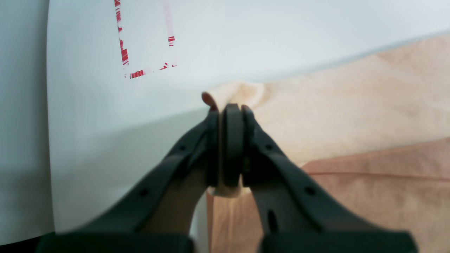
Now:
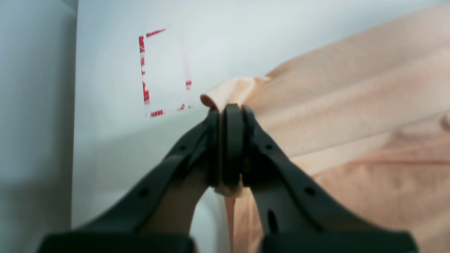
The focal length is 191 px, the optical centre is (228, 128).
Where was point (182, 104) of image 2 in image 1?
[165, 63]
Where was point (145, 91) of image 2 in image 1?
[122, 50]
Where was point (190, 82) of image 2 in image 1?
[173, 38]
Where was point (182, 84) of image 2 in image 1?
[164, 40]
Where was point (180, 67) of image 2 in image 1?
[161, 22]
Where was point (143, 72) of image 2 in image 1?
[120, 28]
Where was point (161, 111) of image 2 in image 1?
[142, 72]
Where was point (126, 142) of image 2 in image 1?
[104, 108]
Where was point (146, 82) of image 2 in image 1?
[124, 40]
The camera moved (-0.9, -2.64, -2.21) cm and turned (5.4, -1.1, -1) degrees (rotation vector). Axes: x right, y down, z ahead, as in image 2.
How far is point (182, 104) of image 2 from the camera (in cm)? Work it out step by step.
Same point in image 1: (165, 63)
Lens distortion: small
With the camera's turn undone = (165, 63) rotated by (-5.4, 1.1, 1) degrees = (172, 82)
Disparity in y = 82 - 104 = -22 px
Pixels from centre = 82 - 128 = -46 px
Depth = (focal length · move down - pixels from centre · move ahead) / disparity = (191 · (-2.64) - (-46) · (-2.21)) / (-22) = (-504.24 - 101.66) / (-22) = -605.9 / (-22) = 27.5 cm
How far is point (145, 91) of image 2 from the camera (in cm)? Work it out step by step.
Same point in image 1: (122, 50)
Lens distortion: small
With the camera's turn undone = (122, 50) rotated by (-5.4, 1.1, 1) degrees = (131, 69)
Disparity in y = 69 - 91 = -22 px
Pixels from centre = 69 - 128 = -59 px
Depth = (focal length · move down - pixels from centre · move ahead) / disparity = (191 · (-2.64) - (-59) · (-2.21)) / (-22) = (-504.24 - 130.39) / (-22) = -634.63 / (-22) = 28.8 cm
